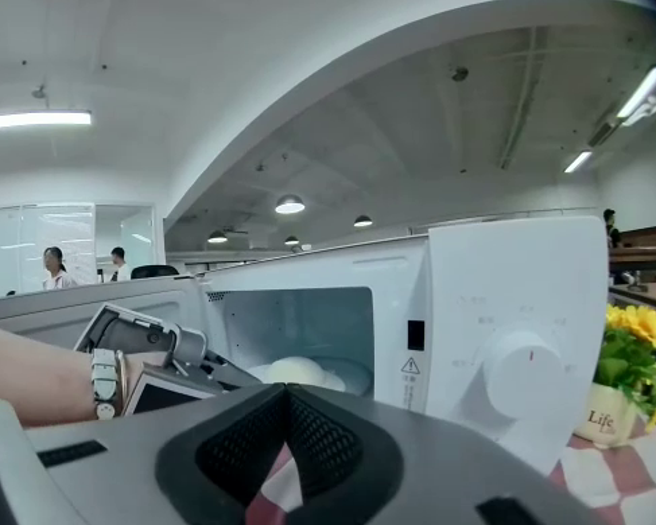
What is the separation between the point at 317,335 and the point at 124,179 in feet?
11.943

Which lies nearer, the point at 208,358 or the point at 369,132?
the point at 208,358

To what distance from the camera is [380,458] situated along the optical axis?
44 mm

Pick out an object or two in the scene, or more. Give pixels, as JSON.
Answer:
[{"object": "food", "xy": [295, 373]}]

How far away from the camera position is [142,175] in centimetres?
224.5

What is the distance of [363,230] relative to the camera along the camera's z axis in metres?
5.904

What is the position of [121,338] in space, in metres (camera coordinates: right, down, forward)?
(-0.174, 0.061, 0.111)

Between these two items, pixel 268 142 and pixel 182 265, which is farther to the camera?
pixel 182 265

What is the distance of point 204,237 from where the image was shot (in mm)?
4561

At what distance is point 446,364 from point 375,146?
13.447ft

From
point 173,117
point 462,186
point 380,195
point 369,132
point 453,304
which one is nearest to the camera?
point 453,304

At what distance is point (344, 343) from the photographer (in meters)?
0.444

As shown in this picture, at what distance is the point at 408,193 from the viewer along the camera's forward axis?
496.4 cm

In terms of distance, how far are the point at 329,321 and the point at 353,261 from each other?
0.337 m

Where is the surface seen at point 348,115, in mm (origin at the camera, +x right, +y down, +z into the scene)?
(354, -2135, 2696)

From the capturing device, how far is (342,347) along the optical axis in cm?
44.3

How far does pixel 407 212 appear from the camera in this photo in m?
5.102

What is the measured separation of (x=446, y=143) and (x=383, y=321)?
14.733 ft
